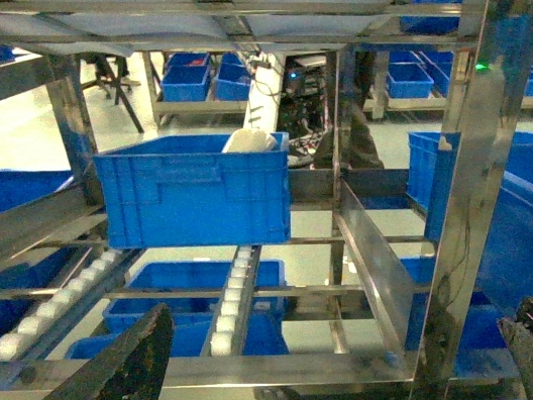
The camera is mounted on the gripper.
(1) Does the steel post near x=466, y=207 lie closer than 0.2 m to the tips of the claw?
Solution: Nope
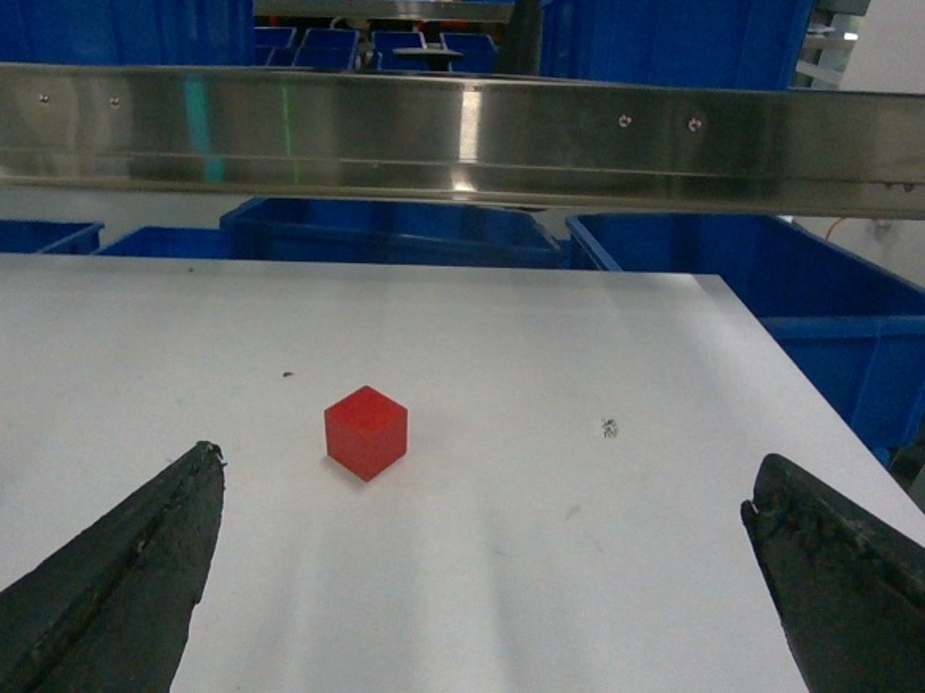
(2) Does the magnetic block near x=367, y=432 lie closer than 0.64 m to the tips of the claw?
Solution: Yep
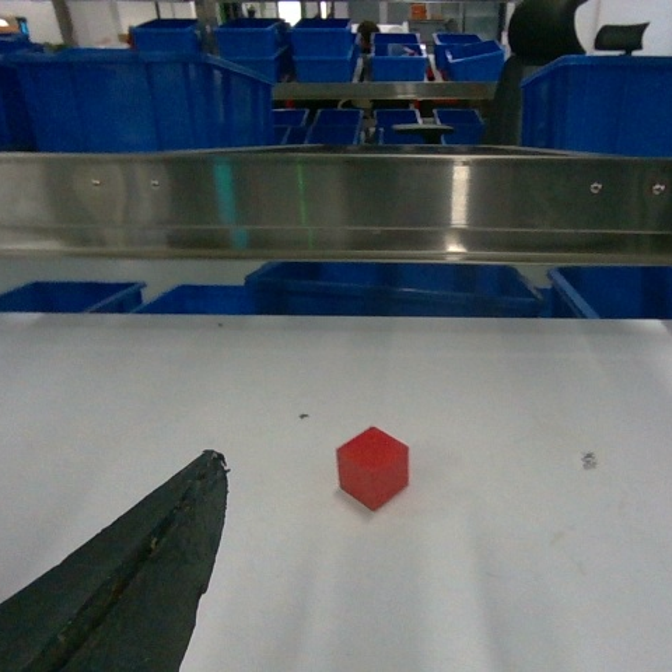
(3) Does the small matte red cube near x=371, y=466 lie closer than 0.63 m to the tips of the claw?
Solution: Yep
